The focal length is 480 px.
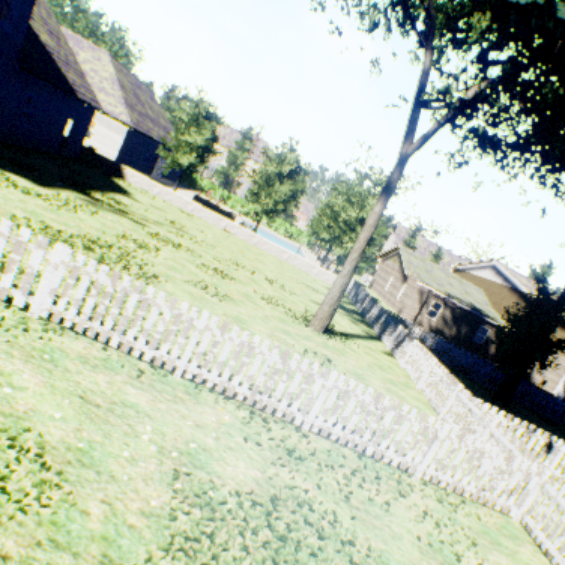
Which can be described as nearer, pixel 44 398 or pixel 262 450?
pixel 44 398

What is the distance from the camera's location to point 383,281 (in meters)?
50.2

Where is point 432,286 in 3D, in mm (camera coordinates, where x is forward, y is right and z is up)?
(40045, 12876, -419)

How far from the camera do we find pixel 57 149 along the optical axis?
30912 millimetres

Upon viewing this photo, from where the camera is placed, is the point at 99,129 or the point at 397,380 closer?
the point at 397,380

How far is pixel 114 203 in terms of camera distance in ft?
78.5

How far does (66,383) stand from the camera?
6852 mm

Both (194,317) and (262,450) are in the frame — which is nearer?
(262,450)

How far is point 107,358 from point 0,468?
3.25 metres

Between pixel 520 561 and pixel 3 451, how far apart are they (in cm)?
800

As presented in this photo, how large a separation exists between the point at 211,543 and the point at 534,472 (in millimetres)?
7614

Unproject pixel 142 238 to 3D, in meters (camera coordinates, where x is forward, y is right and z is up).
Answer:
(19.12, -5.14, 1.53)

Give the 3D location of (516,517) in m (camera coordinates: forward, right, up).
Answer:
(9.06, 4.88, -4.92)

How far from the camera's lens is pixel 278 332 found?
1506 cm

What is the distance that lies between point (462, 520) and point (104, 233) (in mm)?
13801

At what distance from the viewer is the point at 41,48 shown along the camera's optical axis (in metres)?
27.7

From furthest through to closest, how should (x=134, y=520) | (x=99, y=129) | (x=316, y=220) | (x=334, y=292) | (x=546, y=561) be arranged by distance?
(x=316, y=220) > (x=99, y=129) > (x=334, y=292) > (x=546, y=561) > (x=134, y=520)

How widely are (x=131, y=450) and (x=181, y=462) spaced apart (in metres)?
0.63

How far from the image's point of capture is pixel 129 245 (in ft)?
55.5

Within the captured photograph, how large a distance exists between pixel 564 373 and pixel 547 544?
39.8 m

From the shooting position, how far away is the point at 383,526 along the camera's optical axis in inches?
265

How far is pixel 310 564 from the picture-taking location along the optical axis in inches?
207

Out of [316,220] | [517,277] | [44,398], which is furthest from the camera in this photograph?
[316,220]
